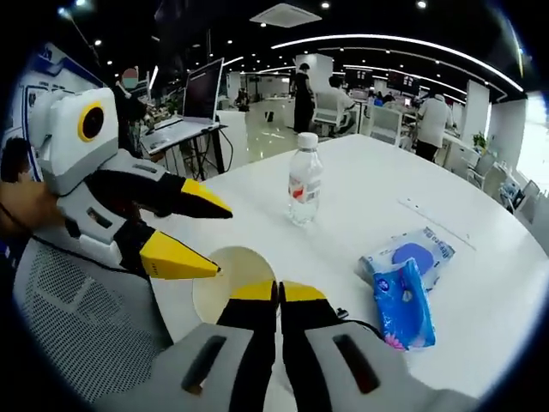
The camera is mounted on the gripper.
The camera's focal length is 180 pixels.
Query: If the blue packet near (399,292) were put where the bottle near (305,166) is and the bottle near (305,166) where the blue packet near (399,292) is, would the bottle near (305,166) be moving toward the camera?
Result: yes
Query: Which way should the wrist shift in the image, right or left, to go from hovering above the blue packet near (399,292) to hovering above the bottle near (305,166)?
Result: left
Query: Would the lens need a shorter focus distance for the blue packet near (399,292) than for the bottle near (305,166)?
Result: yes
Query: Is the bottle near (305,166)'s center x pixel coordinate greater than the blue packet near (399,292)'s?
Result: no
